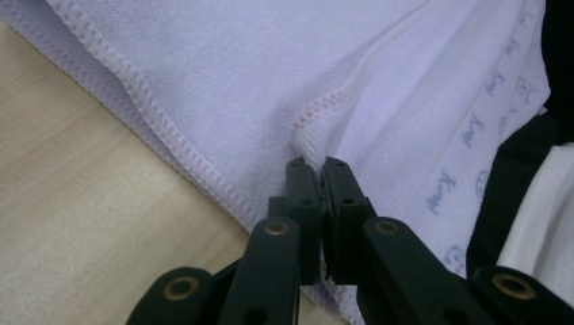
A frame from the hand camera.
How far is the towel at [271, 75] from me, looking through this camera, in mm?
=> 127
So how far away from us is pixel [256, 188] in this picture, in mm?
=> 99
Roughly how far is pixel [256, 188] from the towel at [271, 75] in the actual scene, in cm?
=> 5.4
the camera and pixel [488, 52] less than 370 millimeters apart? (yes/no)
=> Yes.
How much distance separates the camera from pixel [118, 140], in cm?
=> 9.1
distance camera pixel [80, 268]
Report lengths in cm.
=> 9.4
